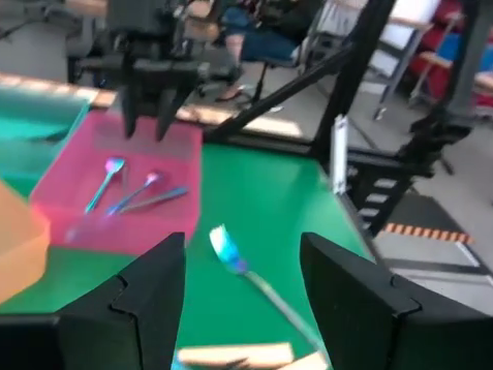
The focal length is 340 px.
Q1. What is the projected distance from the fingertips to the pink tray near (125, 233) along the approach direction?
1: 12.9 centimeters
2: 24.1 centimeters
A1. 2

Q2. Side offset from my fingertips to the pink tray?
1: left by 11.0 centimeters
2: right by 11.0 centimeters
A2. 1

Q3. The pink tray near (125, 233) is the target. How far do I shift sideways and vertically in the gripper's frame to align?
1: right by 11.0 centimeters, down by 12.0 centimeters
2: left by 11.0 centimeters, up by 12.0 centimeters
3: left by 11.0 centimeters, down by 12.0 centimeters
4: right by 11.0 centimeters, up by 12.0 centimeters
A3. 3

